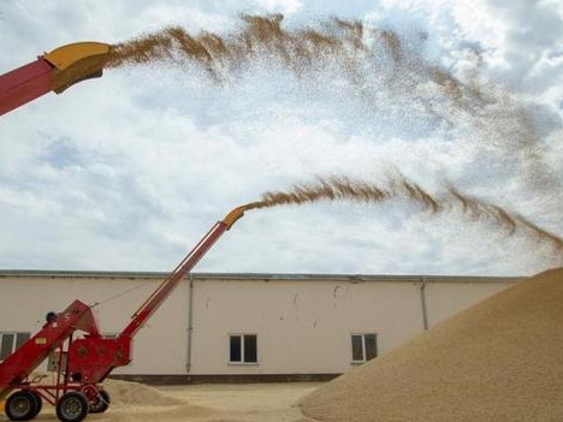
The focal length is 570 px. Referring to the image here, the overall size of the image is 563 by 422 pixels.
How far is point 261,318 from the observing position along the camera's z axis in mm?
21219

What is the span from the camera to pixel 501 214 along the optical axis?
11.4 meters

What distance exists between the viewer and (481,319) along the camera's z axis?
10.6 metres

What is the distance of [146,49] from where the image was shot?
24.0 feet

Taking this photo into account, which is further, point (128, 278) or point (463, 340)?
point (128, 278)

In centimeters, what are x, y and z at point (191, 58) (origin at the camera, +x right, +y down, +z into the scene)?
(-122, -207, 760)

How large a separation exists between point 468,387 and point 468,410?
2.06 feet

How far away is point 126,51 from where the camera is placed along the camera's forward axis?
7211 millimetres

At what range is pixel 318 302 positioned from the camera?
21.8m

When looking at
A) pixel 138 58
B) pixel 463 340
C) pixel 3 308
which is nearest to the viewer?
pixel 138 58

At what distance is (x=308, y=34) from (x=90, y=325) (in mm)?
6398

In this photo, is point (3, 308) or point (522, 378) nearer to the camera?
point (522, 378)

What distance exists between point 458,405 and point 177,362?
14.0 meters

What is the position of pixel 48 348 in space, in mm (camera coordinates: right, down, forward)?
(-4087, 2407, 9620)

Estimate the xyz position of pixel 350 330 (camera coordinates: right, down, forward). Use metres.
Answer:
(2.60, 4.54, 21.81)

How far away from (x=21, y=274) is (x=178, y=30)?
51.1 ft

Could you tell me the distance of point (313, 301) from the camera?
21.8m

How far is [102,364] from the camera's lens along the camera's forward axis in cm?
1020

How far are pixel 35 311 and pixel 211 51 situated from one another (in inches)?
621

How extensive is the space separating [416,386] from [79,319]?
19.2 ft

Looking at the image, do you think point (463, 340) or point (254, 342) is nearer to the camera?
point (463, 340)

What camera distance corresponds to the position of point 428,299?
904 inches

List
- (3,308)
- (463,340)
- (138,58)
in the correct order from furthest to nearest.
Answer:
(3,308)
(463,340)
(138,58)
